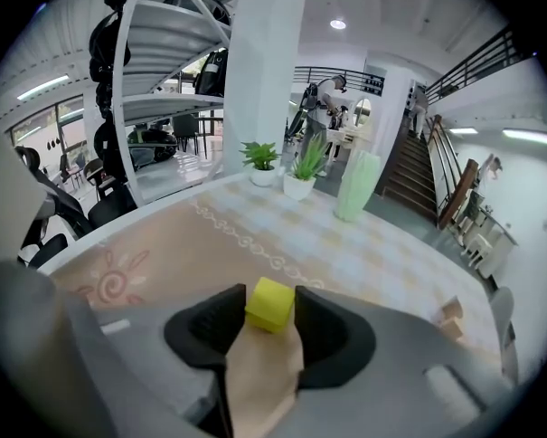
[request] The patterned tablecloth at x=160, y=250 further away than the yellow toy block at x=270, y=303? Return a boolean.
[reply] true
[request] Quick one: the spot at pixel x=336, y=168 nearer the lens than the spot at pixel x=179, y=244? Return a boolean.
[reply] false
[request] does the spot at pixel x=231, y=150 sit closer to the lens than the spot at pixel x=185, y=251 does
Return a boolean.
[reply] false
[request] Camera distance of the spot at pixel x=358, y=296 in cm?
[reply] around 12.5 cm
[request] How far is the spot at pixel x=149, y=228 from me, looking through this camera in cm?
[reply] around 15.6 cm
